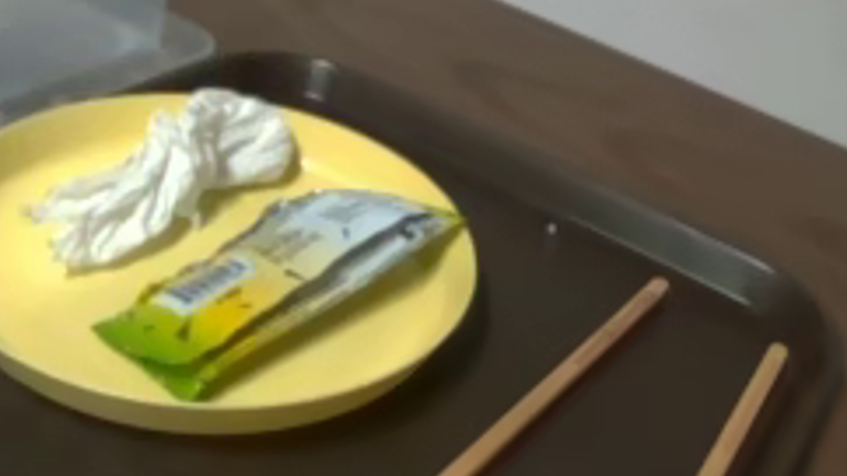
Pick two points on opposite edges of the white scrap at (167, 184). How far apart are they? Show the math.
Real size ≈ 3.2 cm
Endpoints: (144, 140), (184, 218)
Size in the image = √((184 − 144)² + (218 − 140)²) = 88 px
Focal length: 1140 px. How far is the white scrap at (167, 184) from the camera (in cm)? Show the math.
Depth = focal length × real size / size in the image = 1140 × 3.2 / 88 = 41.5 cm
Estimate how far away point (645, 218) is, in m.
0.47
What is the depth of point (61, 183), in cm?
41.5
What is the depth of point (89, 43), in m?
0.49
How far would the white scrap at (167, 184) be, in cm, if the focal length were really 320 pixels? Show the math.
Depth = focal length × real size / size in the image = 320 × 3.2 / 88 = 11.6 cm
